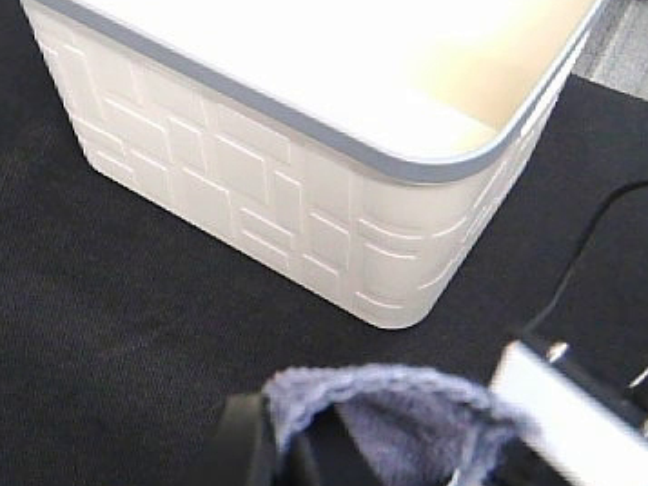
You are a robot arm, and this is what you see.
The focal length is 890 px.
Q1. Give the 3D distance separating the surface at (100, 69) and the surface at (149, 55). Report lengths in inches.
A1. 2.3 inches

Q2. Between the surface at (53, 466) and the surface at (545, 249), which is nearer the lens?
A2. the surface at (53, 466)

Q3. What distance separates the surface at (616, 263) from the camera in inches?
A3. 23.4 inches

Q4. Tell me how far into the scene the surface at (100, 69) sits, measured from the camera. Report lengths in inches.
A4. 19.1 inches

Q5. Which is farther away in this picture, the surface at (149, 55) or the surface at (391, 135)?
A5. the surface at (391, 135)

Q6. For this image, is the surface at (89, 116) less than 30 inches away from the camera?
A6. yes

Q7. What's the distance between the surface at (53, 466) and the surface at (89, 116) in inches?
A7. 8.1 inches

